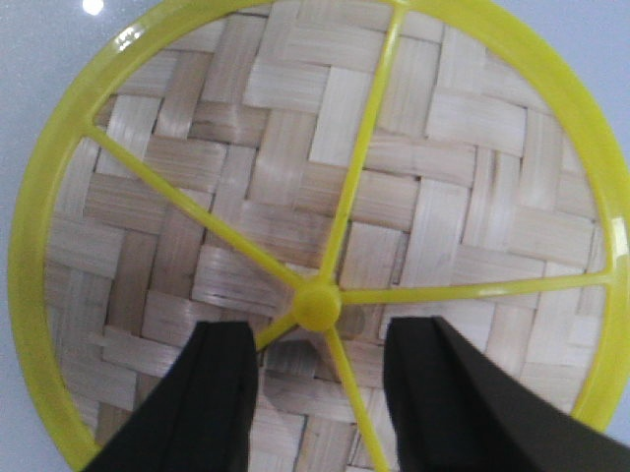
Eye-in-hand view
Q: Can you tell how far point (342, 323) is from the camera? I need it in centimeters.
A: around 14.7 centimeters
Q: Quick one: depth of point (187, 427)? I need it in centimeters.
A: around 7.6 centimeters
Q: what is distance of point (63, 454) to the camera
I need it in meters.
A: around 0.172 meters
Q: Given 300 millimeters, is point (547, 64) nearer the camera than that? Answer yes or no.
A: yes
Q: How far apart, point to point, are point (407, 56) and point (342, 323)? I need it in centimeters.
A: around 8.7 centimeters
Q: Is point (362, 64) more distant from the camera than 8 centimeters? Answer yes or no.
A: yes
